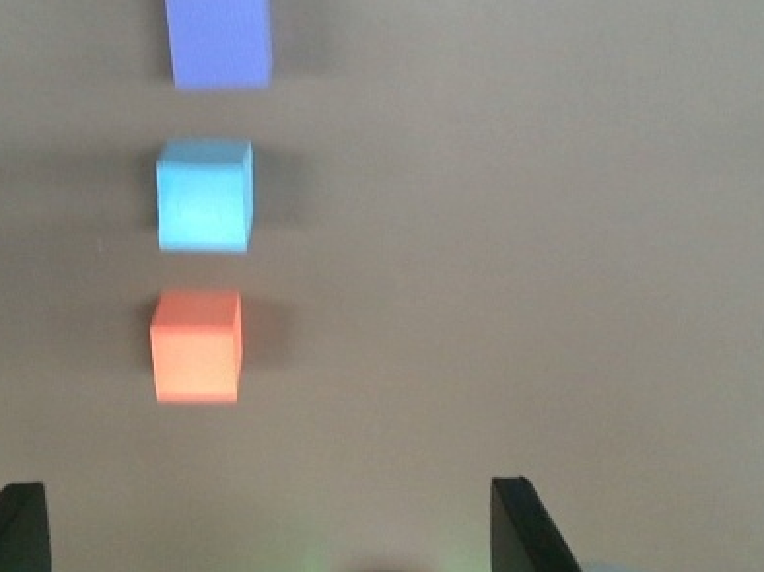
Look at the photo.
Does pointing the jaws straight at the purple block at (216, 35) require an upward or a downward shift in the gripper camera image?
up
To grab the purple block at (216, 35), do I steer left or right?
left
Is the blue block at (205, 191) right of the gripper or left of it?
left
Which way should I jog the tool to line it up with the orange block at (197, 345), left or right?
left
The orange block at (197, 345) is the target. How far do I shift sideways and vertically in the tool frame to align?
left by 0.076 meters, down by 0.081 meters
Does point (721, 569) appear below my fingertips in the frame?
yes
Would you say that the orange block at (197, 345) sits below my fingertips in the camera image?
no
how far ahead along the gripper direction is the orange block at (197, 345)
around 0.388 meters
